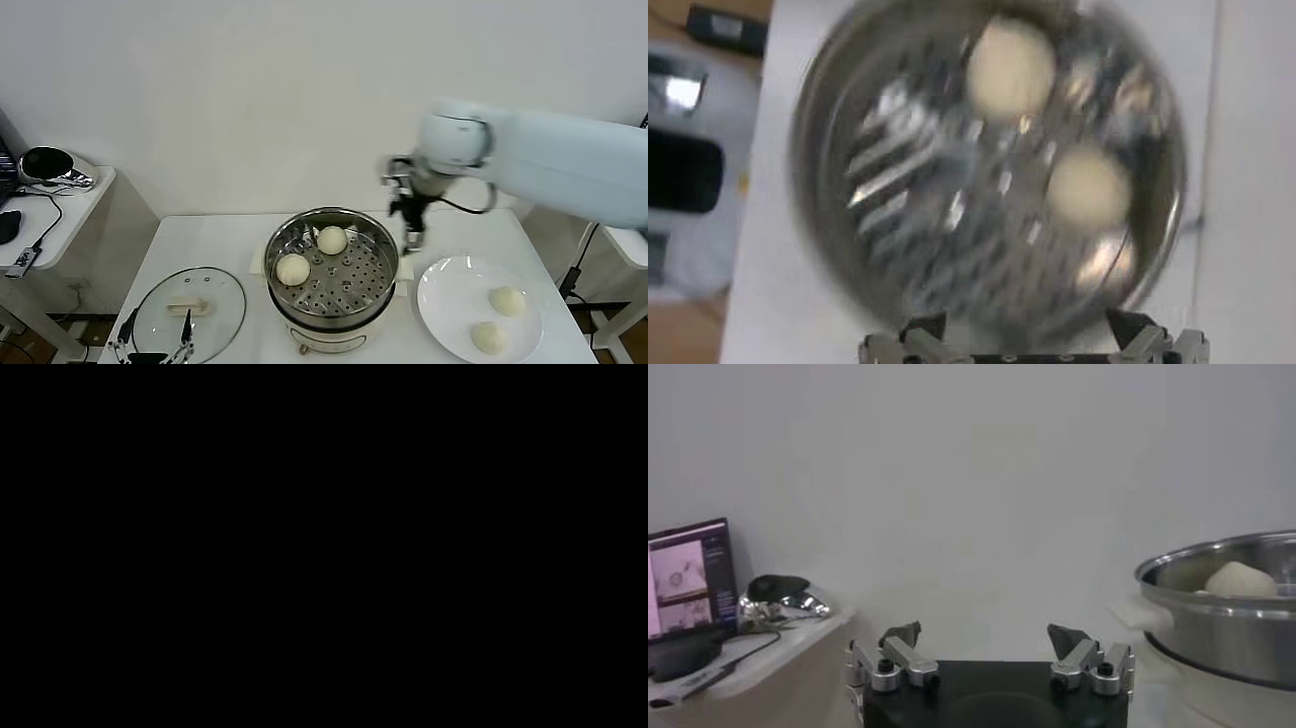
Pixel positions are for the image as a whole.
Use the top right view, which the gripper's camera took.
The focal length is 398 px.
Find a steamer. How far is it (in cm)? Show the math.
Location: (838, 240)
Opposite edges: (793, 172), (1185, 172)
Apparent size = 1185 - 793 = 392 px
Actual size ≈ 27.7 cm
Depth = focal length · actual size / apparent size = 398 · 27.7 / 392 = 28.1 cm
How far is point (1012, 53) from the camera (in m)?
0.344
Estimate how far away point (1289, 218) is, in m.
0.597
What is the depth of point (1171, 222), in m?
0.299
